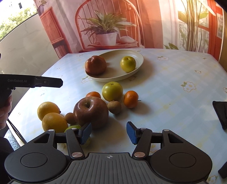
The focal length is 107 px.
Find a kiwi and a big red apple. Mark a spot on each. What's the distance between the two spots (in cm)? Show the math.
Kiwi: pixel (114, 107), depth ≈ 20.5 cm
Big red apple: pixel (90, 111), depth ≈ 17.1 cm
Offset across the image ≈ 4.0 cm
Depth offset = 20.5 − 17.1 = 3.4 cm
Straight-line distance = √(offset across the image² + depth offset²) = √(4.0² + 3.4²) = 5.2 cm
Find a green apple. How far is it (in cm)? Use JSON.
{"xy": [128, 64], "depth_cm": 27.6}
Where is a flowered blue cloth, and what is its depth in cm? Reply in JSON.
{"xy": [170, 88], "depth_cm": 22.8}
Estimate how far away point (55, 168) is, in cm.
4.1
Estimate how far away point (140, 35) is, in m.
0.48
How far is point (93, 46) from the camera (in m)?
0.65
